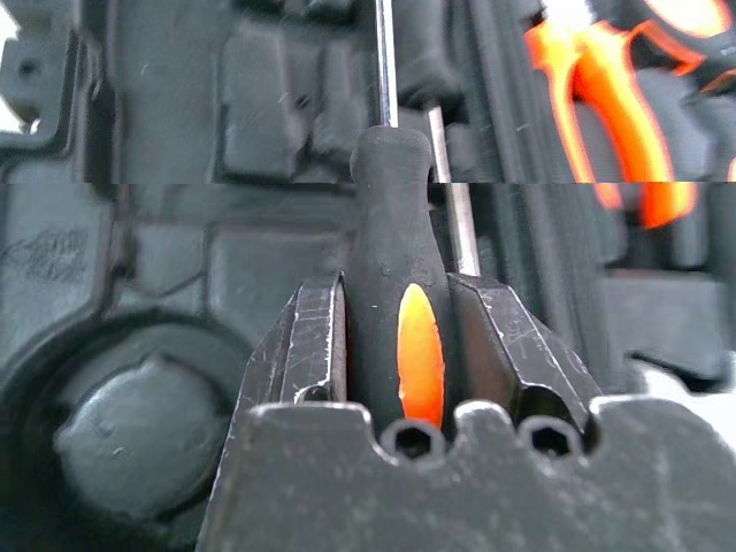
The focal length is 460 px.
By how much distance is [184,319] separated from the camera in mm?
106

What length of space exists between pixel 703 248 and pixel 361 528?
16.9 centimetres

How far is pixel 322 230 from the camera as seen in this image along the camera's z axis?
0.401 feet

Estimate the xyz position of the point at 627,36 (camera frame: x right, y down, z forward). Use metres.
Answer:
(0.113, -0.101, 0.188)

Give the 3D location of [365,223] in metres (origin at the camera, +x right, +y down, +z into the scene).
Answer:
(0.001, -0.011, 0.093)

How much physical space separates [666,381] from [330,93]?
0.441 ft

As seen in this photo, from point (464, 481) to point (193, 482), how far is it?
0.07 m

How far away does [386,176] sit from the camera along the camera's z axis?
0.10 meters

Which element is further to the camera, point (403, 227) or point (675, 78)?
point (675, 78)

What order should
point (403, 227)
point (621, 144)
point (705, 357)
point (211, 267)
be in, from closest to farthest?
point (403, 227) < point (211, 267) < point (705, 357) < point (621, 144)

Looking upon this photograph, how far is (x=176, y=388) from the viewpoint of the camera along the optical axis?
0.10 meters

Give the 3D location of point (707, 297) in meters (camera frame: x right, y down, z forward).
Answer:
(0.116, 0.007, 0.149)

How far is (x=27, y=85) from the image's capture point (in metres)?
0.10

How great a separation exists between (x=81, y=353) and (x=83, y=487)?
1.08 inches

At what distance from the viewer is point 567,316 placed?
0.13 metres

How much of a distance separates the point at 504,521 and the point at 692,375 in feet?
0.44

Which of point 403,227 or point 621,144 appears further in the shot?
point 621,144

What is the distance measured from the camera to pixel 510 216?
0.450ft

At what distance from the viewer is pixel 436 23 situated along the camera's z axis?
15.6 centimetres

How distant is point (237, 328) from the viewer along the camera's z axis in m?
0.10

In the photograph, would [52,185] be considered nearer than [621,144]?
Yes

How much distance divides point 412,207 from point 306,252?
35mm

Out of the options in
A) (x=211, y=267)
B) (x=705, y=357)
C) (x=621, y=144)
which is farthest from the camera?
(x=621, y=144)
